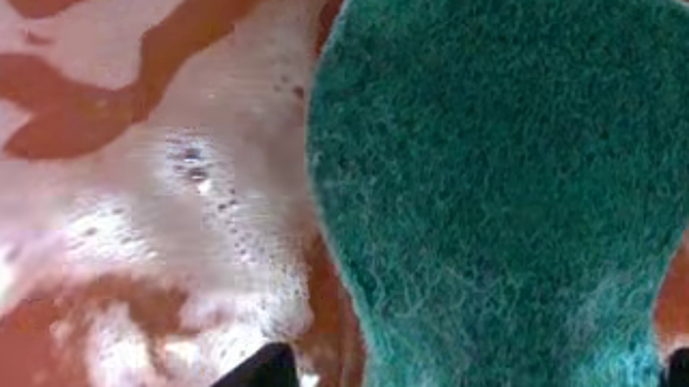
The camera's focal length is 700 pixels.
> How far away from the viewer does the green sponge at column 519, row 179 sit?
The camera sees the green sponge at column 519, row 179 at a depth of 9.2 centimeters.
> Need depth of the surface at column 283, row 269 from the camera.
The camera is separated from the surface at column 283, row 269 by 12.4 centimeters.
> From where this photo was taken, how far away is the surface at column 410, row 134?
In this image, the depth of the surface at column 410, row 134 is roughly 9.4 centimeters.
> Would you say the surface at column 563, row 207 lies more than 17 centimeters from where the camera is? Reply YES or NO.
NO
